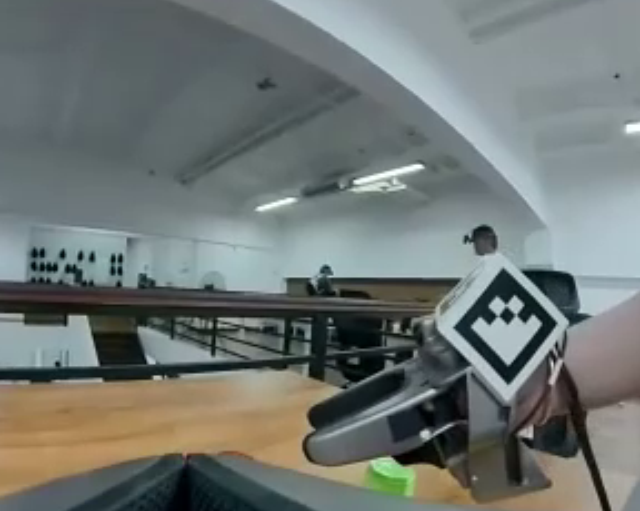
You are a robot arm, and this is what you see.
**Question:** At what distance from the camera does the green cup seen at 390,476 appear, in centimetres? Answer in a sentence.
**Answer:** Along the camera's viewing axis, the green cup seen at 390,476 is 31.1 centimetres out.

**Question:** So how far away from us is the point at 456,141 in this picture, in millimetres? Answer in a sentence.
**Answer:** From the viewpoint of this photo, the point at 456,141 is 2454 millimetres away.

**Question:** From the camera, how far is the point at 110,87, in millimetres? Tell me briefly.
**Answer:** The point at 110,87 is at a depth of 3225 millimetres.

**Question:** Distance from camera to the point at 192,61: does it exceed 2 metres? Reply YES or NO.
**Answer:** YES.

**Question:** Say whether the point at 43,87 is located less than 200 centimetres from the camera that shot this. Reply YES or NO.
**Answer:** NO.

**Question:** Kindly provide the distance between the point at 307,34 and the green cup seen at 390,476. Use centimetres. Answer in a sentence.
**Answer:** The real-world distance between the point at 307,34 and the green cup seen at 390,476 is approximately 156.9 centimetres.

